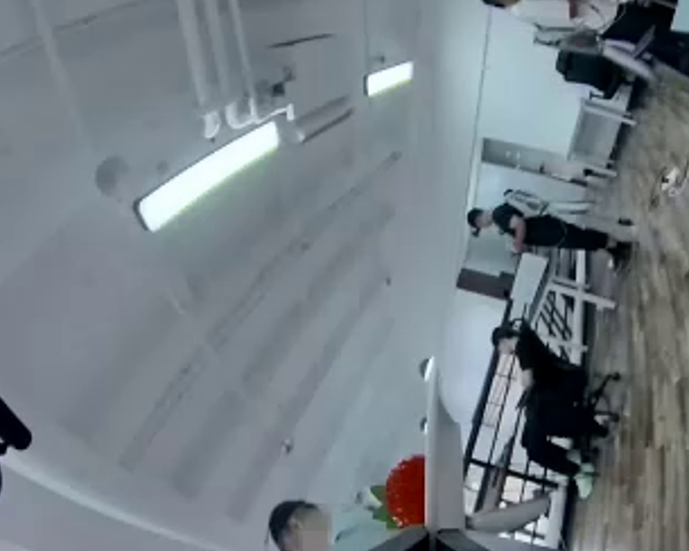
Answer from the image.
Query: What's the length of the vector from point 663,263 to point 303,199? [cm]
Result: 334 centimetres.
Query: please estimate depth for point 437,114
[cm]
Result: 466 centimetres.
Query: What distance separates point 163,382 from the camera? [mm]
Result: 2753 millimetres.
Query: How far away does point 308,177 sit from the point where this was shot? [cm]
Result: 377 centimetres.
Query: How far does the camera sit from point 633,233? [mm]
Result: 2482 millimetres.
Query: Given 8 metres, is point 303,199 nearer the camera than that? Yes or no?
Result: Yes.
